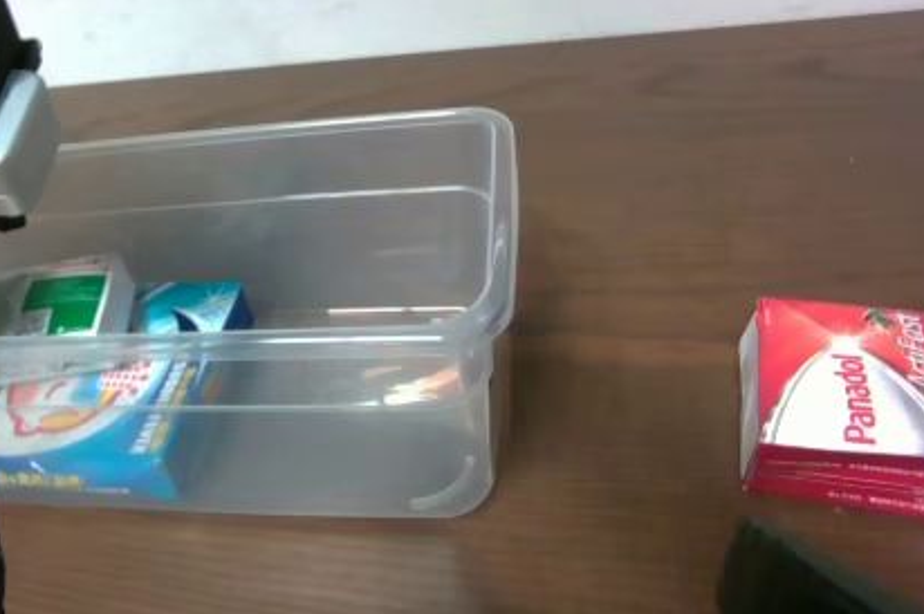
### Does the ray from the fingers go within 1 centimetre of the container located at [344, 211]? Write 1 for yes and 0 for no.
0

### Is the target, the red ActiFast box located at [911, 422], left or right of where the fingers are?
right

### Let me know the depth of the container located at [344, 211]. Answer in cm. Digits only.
31.5

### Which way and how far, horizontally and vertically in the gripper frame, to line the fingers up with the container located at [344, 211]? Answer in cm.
0.8 to the left, 2.2 down

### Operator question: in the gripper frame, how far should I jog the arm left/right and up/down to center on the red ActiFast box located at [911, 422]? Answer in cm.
16.5 to the right, 5.1 down

